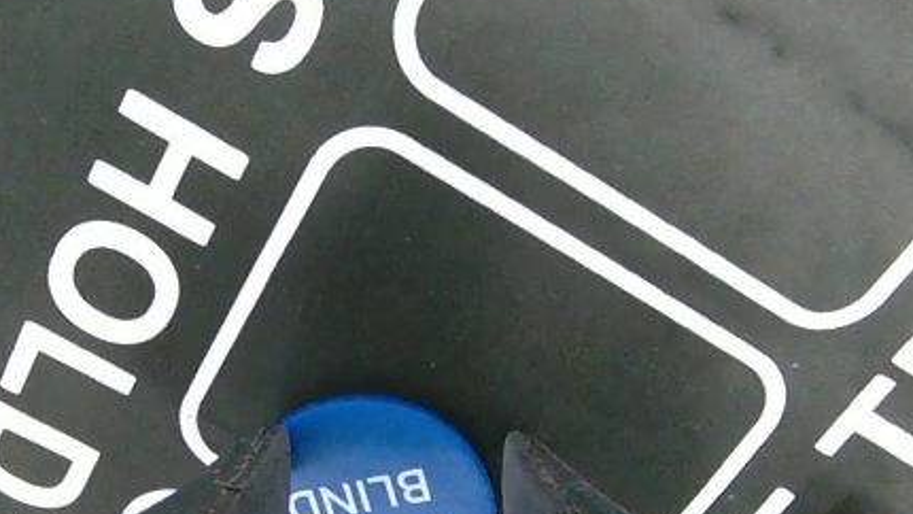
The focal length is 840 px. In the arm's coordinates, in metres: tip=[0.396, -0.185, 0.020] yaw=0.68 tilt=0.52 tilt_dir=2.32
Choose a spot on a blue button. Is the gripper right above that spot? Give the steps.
Blue button: pixel (393, 495)
Going straight down, the gripper lands at: (394, 450)
Offset right in the picture: about 0.000 m
Offset up in the picture: about -0.009 m
Picture right, in the arm's axes = (cos(yaw), sin(yaw)) = (cos(0.68), sin(0.68)) = (0.778, 0.629)
Picture up, in the arm's axes = (-sin(yaw), cos(yaw)) = (-0.629, 0.778)
Move = offset right * picture right + offset up * picture up = 0.000 * (0.778, 0.629) + (-0.009) * (-0.629, 0.778) = (0.006, -0.007) m
Goal = tip + move = (0.396, -0.185) + (0.006, -0.007) = (0.402, -0.192) m
Length of the move = sqrt(0.006^2 + (-0.007)^2) = 0.009 m
Lined up (within 0.02 m)? 0.009 < 0.02, so yes
